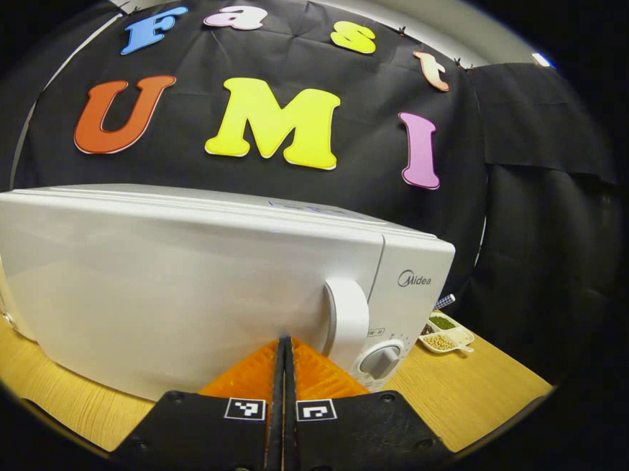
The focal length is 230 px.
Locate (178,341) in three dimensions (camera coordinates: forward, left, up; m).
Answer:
(0.109, 0.082, -0.075)

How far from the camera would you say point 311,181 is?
0.57m

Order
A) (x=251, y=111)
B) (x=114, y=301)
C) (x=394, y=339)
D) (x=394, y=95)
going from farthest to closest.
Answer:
(x=394, y=95) → (x=251, y=111) → (x=394, y=339) → (x=114, y=301)

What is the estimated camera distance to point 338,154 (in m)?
0.58

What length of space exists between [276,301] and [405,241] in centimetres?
8.7

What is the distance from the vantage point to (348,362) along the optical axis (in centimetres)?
11.7

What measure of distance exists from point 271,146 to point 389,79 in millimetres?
519

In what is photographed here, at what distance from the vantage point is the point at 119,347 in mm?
97

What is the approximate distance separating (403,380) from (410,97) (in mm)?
897

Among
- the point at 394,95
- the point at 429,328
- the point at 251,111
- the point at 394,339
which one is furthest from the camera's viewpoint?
the point at 394,95

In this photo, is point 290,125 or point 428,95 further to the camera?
point 428,95

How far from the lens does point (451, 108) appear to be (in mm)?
679

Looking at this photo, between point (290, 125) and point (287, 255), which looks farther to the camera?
point (290, 125)

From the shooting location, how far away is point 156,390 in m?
0.11

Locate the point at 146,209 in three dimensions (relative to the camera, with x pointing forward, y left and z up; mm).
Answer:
(92, 83, 16)

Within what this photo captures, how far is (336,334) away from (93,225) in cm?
14.8

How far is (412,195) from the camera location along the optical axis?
2.131 ft

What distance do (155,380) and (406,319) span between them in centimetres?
20.0

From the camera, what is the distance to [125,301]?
0.311 feet

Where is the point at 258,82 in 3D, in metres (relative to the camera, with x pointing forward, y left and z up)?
(0.486, 0.138, 0.482)

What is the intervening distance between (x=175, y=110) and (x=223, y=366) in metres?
0.63

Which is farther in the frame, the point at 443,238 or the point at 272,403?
the point at 443,238

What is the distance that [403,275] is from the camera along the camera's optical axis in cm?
13.9
